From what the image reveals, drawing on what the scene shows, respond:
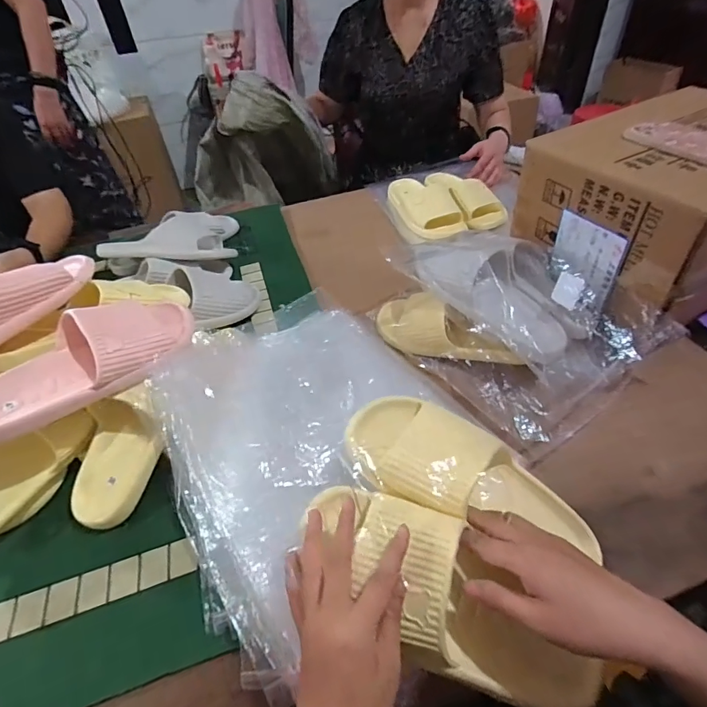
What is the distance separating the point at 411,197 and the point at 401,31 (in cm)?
44.5

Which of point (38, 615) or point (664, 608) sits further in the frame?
point (38, 615)

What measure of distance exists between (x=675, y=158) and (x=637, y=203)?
0.096 metres

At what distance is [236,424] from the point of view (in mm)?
522

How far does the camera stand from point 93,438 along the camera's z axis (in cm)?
55.3

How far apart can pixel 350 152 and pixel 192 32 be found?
4.067 ft

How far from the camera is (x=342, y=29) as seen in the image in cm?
106.4

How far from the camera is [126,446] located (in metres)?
0.540

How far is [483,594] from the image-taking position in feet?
1.087

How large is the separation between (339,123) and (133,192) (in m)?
0.872

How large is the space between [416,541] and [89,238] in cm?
146.7

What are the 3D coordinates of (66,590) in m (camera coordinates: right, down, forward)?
(-0.300, 0.248, 0.479)

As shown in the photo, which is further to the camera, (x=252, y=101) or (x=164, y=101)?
(x=164, y=101)

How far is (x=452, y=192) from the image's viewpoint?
871mm

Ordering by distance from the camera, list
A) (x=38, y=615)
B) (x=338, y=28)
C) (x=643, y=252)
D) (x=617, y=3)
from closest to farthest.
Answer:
(x=38, y=615) → (x=643, y=252) → (x=338, y=28) → (x=617, y=3)

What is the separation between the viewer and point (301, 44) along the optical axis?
1911 mm

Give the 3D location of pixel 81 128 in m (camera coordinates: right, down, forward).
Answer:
(-0.866, -0.721, 1.386)

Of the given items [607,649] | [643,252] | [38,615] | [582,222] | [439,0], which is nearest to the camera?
[607,649]

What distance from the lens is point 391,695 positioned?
296 millimetres

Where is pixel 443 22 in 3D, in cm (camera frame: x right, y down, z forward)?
(21.1, -77.1, 97.0)

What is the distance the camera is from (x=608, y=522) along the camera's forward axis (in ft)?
1.647

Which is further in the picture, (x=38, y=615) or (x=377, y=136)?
(x=377, y=136)

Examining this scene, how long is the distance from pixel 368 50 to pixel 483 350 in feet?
2.916
